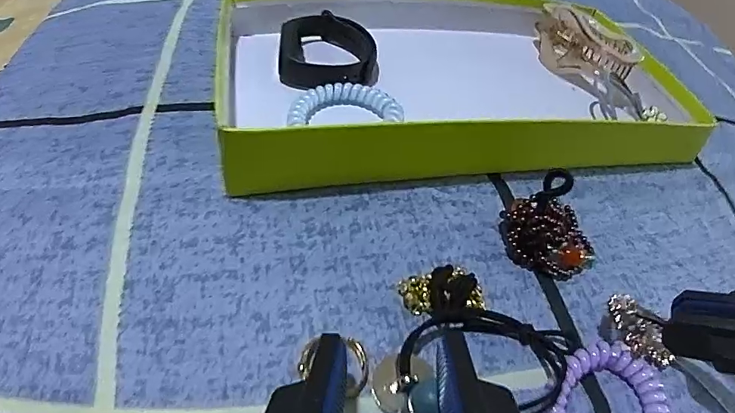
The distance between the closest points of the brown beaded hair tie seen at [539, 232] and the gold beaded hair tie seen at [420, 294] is 2.7 cm.
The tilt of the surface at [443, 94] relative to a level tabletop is 1°.
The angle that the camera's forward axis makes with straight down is 43°.
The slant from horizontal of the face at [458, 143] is 90°.
